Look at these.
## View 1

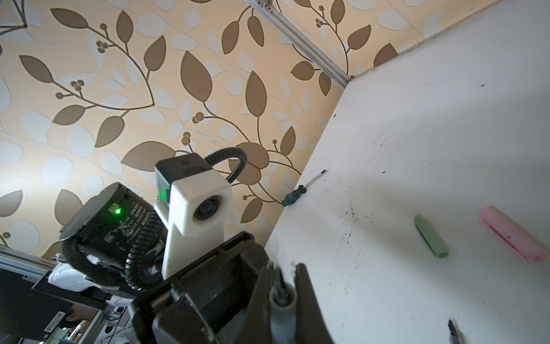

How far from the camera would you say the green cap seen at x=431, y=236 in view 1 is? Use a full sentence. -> The green cap seen at x=431, y=236 in view 1 has a depth from the camera of 25.4 centimetres.
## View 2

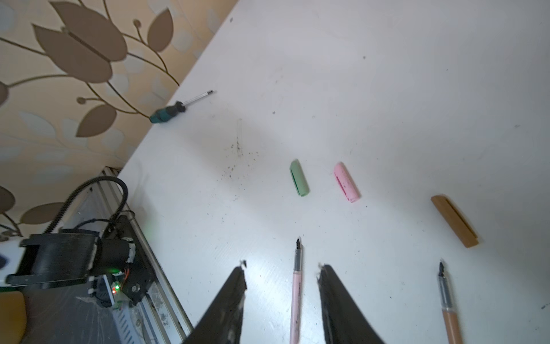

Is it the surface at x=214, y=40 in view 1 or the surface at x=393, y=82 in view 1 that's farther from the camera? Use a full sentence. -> In terms of distance to the camera, between the surface at x=214, y=40 in view 1 and the surface at x=393, y=82 in view 1 the larger belongs to the surface at x=214, y=40 in view 1.
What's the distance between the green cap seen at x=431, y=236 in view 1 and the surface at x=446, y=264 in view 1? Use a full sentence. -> The estimated distance from the surface at x=446, y=264 in view 1 to the green cap seen at x=431, y=236 in view 1 is 3.2 centimetres.
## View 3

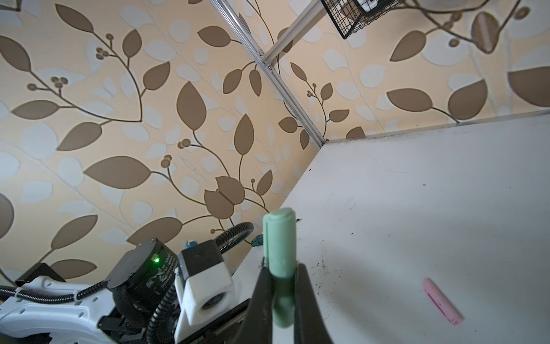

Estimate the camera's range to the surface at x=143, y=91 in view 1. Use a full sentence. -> In camera coordinates, the surface at x=143, y=91 in view 1 has a depth of 61.4 centimetres.
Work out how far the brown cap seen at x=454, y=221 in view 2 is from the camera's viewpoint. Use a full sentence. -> The range from the camera to the brown cap seen at x=454, y=221 in view 2 is 21.9 centimetres.
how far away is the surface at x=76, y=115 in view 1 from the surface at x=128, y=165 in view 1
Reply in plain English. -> Straight-line distance, the surface at x=128, y=165 in view 1 to the surface at x=76, y=115 in view 1: 18.7 centimetres.
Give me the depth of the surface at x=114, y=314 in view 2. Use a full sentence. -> In camera coordinates, the surface at x=114, y=314 in view 2 has a depth of 38.8 centimetres.
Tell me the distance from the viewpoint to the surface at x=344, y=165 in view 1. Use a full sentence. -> The surface at x=344, y=165 in view 1 lies at roughly 51.1 centimetres from the camera.
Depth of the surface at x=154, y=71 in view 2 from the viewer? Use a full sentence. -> Along the camera's viewing axis, the surface at x=154, y=71 in view 2 is 57.1 centimetres out.
